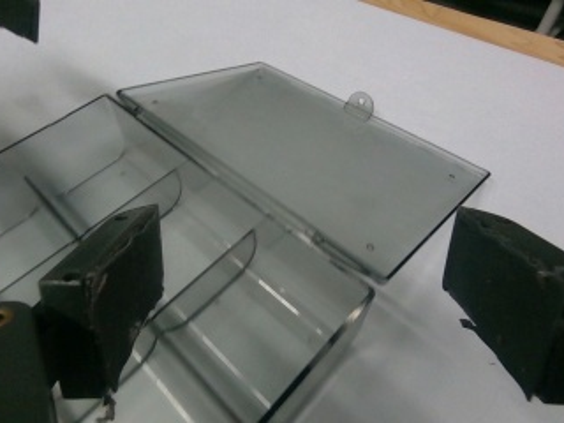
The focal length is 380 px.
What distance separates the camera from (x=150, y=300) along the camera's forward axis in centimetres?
8.4

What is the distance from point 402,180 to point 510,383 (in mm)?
112

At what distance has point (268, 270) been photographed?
0.19m

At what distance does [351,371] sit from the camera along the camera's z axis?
16.1 centimetres

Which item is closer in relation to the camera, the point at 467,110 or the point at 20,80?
the point at 467,110

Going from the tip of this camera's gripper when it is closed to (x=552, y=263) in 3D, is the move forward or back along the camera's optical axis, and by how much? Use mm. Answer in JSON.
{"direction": "back", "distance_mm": 42}

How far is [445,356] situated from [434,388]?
0.01m

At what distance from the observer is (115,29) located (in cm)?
34.8

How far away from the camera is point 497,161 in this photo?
0.23 metres

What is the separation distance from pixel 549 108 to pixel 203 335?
0.26 metres

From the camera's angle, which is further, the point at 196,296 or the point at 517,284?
the point at 196,296

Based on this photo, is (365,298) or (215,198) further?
(215,198)

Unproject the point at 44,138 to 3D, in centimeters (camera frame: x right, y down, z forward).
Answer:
(-12.4, -3.8, 19.4)

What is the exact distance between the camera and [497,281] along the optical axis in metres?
0.08

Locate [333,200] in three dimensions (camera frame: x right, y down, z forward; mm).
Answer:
(29, -6, 217)

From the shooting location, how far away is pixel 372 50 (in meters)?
0.31

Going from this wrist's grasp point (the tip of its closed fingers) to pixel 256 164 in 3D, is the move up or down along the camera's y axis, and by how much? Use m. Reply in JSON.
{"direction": "up", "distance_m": 0.037}

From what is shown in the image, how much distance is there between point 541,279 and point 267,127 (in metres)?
0.21

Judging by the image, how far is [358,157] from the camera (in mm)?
237

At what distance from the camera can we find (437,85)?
28.1 centimetres

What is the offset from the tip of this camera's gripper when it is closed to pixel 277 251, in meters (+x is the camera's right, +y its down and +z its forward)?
(-0.006, 0.009, 0.059)

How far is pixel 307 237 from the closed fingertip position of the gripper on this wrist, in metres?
0.04

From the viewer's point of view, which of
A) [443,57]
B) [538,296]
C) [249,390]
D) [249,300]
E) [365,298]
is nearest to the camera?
[538,296]

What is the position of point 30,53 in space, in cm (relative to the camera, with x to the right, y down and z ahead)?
(-22.3, -14.0, 32.8)

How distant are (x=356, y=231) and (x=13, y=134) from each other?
24.6 centimetres

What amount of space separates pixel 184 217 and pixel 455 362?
0.484ft

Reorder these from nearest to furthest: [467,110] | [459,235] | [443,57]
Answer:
[459,235], [467,110], [443,57]
